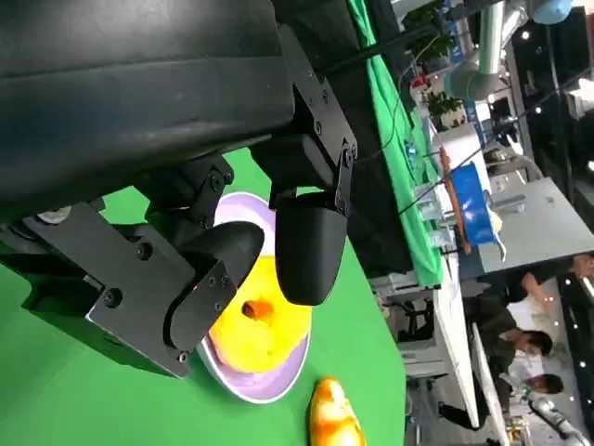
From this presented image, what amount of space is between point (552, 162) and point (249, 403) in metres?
6.360

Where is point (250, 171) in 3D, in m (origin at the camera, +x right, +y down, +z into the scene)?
(-0.061, -0.063, 0.432)

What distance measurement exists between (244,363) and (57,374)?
5.23 inches

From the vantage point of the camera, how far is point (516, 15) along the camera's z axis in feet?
4.723

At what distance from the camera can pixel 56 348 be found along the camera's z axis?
0.200 meters

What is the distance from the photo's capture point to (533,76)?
5.180 meters

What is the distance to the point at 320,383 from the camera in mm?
430

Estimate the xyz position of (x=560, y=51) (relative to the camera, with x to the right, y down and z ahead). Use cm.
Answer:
(354.6, -238.4, 496.2)

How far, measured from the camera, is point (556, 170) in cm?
530.3

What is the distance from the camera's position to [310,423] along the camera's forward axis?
0.398 meters

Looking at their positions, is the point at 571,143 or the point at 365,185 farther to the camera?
the point at 571,143

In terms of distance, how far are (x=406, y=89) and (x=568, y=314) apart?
132.29 inches

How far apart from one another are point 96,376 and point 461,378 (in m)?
1.428

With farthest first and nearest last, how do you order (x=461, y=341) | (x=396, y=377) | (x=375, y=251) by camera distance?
1. (x=461, y=341)
2. (x=375, y=251)
3. (x=396, y=377)

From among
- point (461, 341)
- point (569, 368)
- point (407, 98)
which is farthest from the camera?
point (569, 368)

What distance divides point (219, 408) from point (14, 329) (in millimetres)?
165

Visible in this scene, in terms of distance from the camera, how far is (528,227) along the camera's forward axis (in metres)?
1.329

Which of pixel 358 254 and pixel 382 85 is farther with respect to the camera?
pixel 358 254

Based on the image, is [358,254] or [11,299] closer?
[11,299]

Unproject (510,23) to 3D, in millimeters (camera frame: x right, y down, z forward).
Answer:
(837, -810, 1453)

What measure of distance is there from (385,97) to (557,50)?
18.453 feet

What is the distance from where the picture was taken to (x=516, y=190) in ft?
5.012

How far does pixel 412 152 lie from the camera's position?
106.4 centimetres
